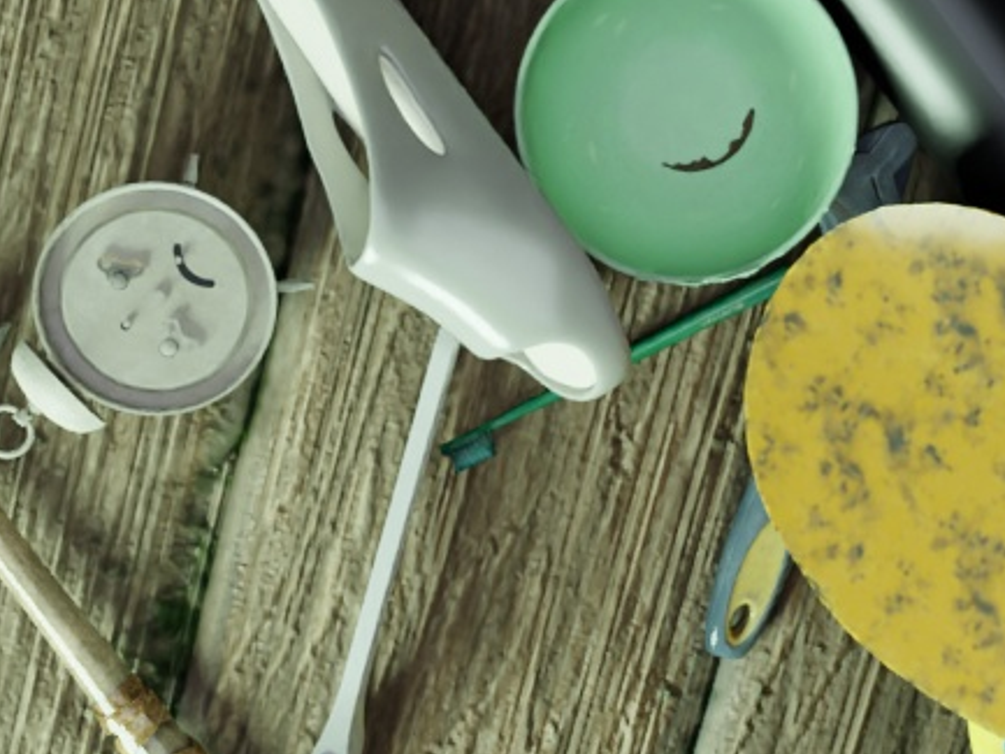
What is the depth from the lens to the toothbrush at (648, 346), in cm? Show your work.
Edges: (447, 461), (786, 268)
Actual size across the view ≈ 18.6 cm
Size in the image = √((786 - 447)² + (461 - 268)²) = 390 px
Focal length ≈ 2130 px
Distance = focal length × actual size / size in the image = 2130 × 18.6 / 390 = 101.6 cm
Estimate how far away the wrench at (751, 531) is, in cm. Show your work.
Edges: (890, 121), (727, 658)
Actual size across the view ≈ 26.7 cm
Size in the image = √((890 - 727)² + (658 - 121)²) = 561 px
Distance = focal length × actual size / size in the image = 2130 × 26.7 / 561 = 101.4 cm
